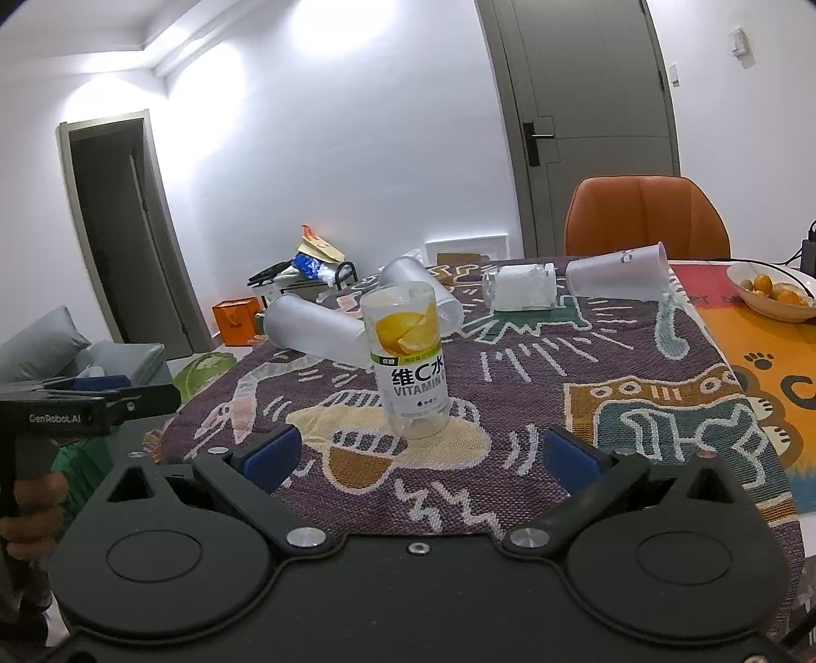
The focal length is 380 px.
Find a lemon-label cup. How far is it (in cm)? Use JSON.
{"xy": [398, 314], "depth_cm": 27.9}
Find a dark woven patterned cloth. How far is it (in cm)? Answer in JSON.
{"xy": [625, 374], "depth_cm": 33.7}
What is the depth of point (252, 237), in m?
2.333
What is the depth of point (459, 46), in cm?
146.6
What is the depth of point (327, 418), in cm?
37.8
